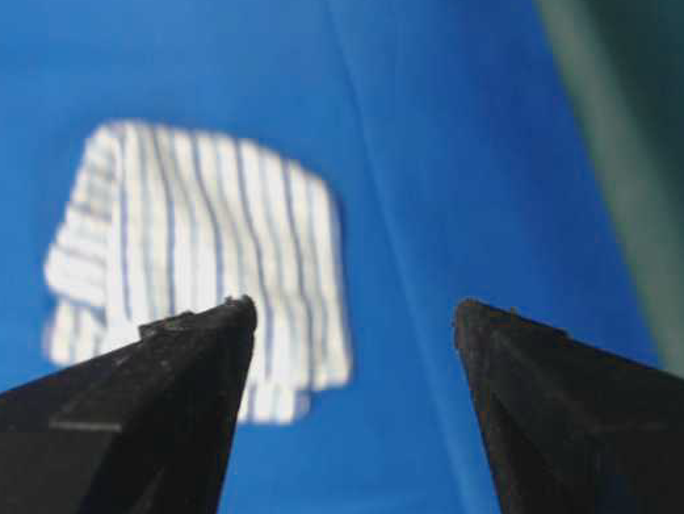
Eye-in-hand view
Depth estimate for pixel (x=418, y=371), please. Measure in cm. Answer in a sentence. Pixel (x=418, y=371) lies at roughly 52.1 cm from the camera.
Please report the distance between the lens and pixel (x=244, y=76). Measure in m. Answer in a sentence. From where the picture was taken, pixel (x=244, y=76) is about 0.563 m away.
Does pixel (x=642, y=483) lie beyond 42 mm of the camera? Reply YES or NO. YES
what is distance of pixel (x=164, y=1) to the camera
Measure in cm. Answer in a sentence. Pixel (x=164, y=1) appears at a camera distance of 56.9 cm.
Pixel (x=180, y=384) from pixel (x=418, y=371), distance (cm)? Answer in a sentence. The real-world distance between pixel (x=180, y=384) and pixel (x=418, y=371) is approximately 42.4 cm.
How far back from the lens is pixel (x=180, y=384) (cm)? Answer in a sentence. The camera is separated from pixel (x=180, y=384) by 10.6 cm.
